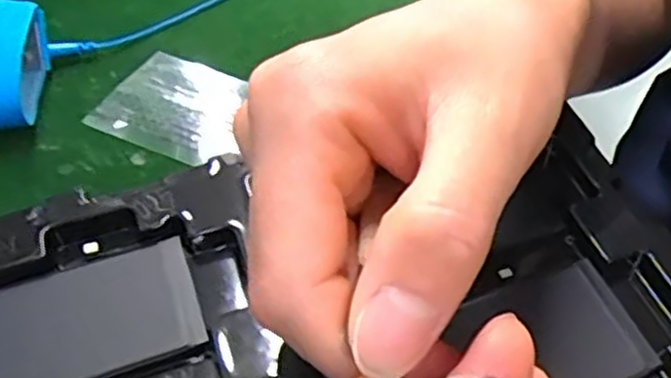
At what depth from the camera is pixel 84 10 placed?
0.41 metres

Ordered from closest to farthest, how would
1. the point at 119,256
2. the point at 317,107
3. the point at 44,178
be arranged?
1. the point at 317,107
2. the point at 119,256
3. the point at 44,178

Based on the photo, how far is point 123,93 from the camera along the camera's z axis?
0.37 metres

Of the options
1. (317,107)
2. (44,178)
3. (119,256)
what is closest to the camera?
(317,107)

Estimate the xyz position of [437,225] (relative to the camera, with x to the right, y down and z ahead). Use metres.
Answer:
(0.019, 0.007, 0.137)

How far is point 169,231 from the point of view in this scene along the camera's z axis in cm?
26.1

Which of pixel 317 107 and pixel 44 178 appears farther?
pixel 44 178

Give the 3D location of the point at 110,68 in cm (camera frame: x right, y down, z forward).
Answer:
(-11.5, -6.3, 38.6)

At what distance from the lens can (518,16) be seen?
0.18 m

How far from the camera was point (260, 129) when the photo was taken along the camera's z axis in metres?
0.15

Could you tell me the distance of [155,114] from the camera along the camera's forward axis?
364mm

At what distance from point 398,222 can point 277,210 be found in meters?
0.03

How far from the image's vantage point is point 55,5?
1.351 feet

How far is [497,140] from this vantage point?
15.0cm

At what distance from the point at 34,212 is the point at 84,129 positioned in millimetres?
99

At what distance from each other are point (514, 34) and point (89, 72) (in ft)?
0.89

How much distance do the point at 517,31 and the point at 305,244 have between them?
74 mm

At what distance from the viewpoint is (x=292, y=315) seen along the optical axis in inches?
5.66

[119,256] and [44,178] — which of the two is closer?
[119,256]

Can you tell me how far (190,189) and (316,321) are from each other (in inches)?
5.44

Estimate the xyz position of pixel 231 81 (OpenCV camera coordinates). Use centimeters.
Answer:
(-5.2, -5.6, 37.8)

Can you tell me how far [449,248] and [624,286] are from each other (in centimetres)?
13.2
